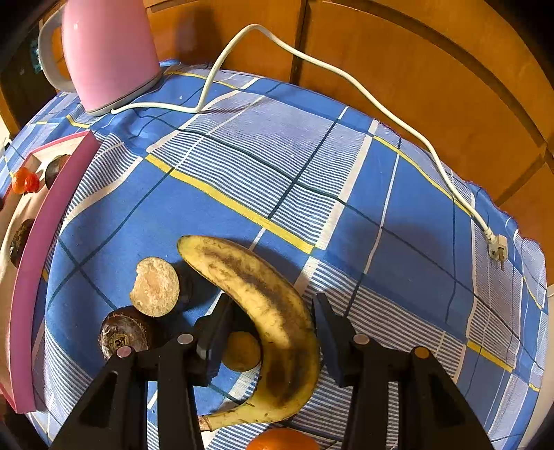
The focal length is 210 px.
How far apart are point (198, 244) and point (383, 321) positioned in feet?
0.430

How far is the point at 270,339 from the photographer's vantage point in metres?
0.097

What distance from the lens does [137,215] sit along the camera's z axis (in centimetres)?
13.8

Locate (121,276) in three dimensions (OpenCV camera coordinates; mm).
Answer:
(-104, 24, 119)

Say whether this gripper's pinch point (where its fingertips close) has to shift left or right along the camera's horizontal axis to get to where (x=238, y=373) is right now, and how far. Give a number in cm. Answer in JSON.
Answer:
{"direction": "left", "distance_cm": 2.1}

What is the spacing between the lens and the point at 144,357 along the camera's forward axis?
2.53 inches

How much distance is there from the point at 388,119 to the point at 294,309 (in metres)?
0.273

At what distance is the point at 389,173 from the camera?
17.8cm

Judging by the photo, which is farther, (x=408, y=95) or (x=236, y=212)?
(x=408, y=95)

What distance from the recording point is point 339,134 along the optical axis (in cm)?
19.5

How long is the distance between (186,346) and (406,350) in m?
0.144

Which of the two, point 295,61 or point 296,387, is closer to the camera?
point 296,387

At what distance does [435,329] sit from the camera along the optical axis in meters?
0.123

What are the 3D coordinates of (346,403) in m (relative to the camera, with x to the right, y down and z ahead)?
(0.048, 0.104, 0.101)

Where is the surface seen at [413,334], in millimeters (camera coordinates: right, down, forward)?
(105, 70, 122)

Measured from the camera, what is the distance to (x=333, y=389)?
0.105 meters

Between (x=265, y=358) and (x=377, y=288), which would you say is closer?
(x=265, y=358)

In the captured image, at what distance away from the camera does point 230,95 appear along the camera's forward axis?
0.213m

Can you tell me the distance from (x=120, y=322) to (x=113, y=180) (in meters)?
0.127

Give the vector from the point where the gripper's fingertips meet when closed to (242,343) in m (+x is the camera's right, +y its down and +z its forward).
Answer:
(-0.016, 0.016, -0.029)

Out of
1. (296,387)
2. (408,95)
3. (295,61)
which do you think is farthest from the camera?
(295,61)

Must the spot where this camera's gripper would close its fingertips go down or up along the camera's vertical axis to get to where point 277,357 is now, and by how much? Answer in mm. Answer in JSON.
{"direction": "down", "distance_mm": 21}

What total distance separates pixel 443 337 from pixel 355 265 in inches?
4.19

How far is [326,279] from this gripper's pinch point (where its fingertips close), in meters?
0.037

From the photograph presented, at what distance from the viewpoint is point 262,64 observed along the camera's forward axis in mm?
247

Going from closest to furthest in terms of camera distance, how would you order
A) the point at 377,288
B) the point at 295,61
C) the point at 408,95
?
1. the point at 377,288
2. the point at 408,95
3. the point at 295,61

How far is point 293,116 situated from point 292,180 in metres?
0.094
